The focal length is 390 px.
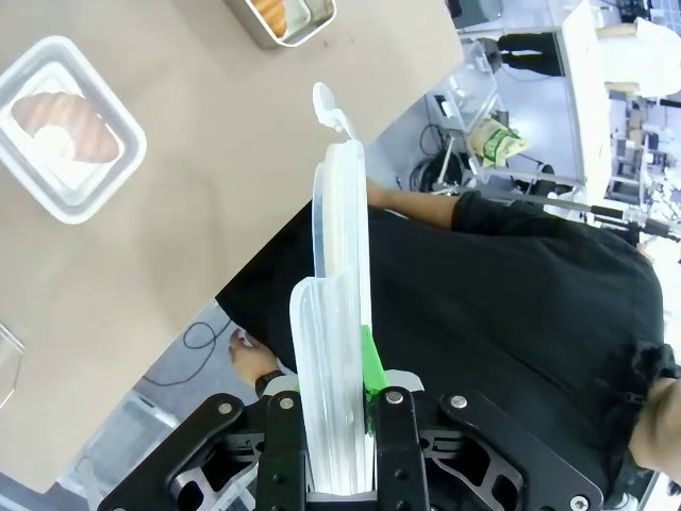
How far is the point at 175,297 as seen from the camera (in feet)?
1.61

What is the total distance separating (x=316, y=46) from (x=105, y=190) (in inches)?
14.98

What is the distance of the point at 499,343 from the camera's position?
1.275 feet

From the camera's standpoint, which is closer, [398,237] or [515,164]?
[398,237]

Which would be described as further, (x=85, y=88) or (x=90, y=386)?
(x=90, y=386)

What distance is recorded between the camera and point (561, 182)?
6.507 feet

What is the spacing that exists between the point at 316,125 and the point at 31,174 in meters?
0.41

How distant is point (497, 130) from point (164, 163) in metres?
1.94

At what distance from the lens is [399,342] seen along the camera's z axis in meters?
0.43

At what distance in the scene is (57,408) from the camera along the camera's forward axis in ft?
1.31

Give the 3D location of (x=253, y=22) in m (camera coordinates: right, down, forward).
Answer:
(-0.116, -0.321, 0.442)

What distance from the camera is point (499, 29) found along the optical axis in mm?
1947

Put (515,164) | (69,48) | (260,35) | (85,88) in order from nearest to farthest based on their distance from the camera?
(69,48) < (85,88) < (260,35) < (515,164)

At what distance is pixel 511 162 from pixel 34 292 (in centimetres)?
279.9

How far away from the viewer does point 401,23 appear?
0.64 m

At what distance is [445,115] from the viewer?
2005 millimetres

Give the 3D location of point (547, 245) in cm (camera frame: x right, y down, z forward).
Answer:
(25.1, -2.1, 42.5)
